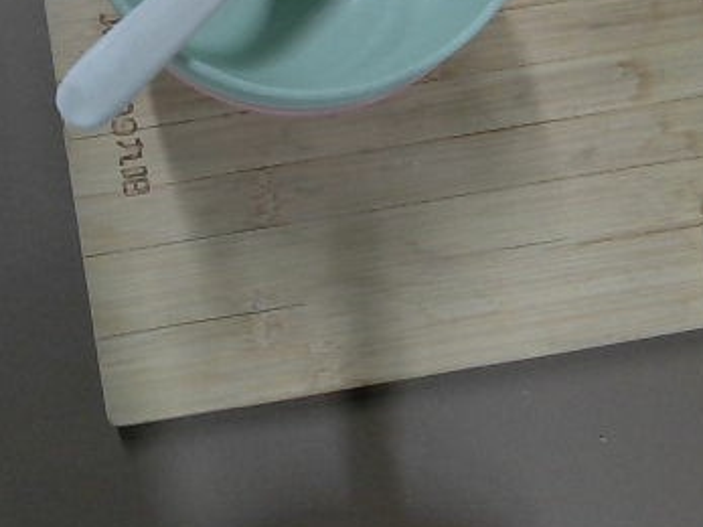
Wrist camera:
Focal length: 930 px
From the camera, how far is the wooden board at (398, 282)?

About 35.6 centimeters.

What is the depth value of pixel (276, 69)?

About 28.1 centimeters.

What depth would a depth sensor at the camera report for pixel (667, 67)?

About 36.1 centimeters.

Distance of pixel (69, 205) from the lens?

About 35.7 centimeters.

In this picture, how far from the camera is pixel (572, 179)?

About 36.0 centimeters.

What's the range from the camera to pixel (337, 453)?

About 36.8 centimeters.

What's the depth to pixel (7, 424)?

About 35.8 centimeters.

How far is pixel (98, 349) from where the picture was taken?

About 34.9 centimeters.

